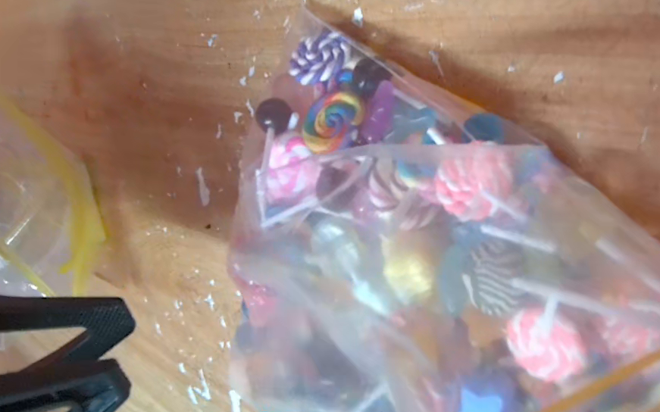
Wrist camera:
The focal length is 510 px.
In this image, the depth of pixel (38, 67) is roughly 44.7 cm.
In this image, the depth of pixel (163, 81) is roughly 31.9 cm.
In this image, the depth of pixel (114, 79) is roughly 36.0 cm.
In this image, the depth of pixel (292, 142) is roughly 19.1 cm.
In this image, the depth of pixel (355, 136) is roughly 17.3 cm.
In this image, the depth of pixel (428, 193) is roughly 14.5 cm.
